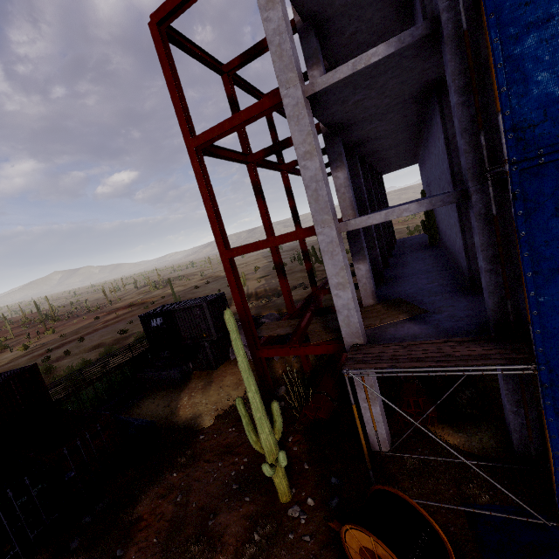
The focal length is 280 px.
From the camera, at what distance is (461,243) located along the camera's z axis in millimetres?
10992

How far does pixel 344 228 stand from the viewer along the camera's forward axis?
27.9 feet

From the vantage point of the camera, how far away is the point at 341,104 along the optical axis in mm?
9203

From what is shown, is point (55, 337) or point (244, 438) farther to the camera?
point (55, 337)

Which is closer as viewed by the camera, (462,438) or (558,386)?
(558,386)

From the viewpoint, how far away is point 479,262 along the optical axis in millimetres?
7344

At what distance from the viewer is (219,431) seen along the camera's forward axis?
43.2 ft

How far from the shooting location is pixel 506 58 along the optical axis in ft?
15.4

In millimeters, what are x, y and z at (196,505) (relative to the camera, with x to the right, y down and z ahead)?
(-2826, 7649, 9469)

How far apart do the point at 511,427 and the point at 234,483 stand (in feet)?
29.0

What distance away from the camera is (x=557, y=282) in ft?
16.9

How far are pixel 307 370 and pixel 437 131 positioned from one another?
12.5 metres

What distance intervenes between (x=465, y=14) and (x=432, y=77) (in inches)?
139

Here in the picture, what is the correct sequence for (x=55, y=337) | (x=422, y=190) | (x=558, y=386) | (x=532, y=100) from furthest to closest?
(x=55, y=337) > (x=422, y=190) > (x=558, y=386) > (x=532, y=100)

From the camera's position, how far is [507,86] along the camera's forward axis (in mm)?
4758

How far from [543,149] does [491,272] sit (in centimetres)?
310

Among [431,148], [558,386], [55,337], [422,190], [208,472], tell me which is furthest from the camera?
[55,337]

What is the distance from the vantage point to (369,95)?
9.14m

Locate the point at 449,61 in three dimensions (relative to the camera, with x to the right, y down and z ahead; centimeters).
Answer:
(384, -493, 632)

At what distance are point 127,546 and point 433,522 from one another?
30.0 ft

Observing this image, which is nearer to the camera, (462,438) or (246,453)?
(462,438)

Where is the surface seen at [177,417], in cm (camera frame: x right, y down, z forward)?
(-544, 736, 1495)

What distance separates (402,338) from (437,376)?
15.4ft
